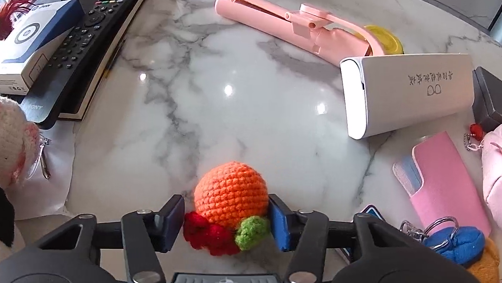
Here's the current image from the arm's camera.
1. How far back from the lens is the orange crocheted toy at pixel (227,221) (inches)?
5.0 inches
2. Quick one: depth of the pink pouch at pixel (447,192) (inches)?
5.7 inches
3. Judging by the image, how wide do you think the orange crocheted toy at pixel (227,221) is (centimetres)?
3.7 centimetres
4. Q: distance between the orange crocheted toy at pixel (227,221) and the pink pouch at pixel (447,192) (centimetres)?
16.5 centimetres
